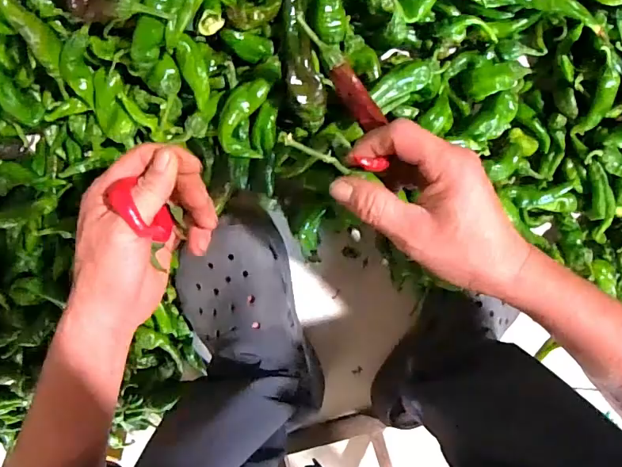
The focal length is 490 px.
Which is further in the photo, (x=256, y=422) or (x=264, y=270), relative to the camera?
(x=264, y=270)

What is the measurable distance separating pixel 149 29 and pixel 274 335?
0.300 meters

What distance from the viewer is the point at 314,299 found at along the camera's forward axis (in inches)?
20.70

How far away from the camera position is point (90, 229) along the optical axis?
0.937 feet

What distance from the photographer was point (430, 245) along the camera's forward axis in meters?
0.282

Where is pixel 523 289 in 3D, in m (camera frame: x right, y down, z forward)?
(0.133, 0.032, 0.284)

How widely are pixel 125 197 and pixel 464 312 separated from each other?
1.131ft

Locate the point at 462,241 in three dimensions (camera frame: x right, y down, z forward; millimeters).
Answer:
(89, 3, 278)

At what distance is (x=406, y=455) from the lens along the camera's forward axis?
738 mm

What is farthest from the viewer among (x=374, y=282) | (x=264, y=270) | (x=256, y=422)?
(x=374, y=282)

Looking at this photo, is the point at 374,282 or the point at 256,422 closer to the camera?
the point at 256,422

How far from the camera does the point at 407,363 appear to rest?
1.704 feet

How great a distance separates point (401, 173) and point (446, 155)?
3.03 inches

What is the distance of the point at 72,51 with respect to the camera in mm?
320

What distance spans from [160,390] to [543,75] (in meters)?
0.537

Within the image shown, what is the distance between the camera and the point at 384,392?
1.765 ft

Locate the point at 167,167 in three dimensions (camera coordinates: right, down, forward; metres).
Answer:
(-0.089, -0.043, 0.296)

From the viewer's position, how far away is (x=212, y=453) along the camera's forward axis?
279mm

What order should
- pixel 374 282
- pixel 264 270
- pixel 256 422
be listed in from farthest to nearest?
pixel 374 282 > pixel 264 270 > pixel 256 422

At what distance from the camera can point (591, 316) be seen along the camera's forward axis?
27.5 centimetres

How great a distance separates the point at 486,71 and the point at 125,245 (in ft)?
1.046

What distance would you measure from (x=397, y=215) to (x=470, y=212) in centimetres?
4.4
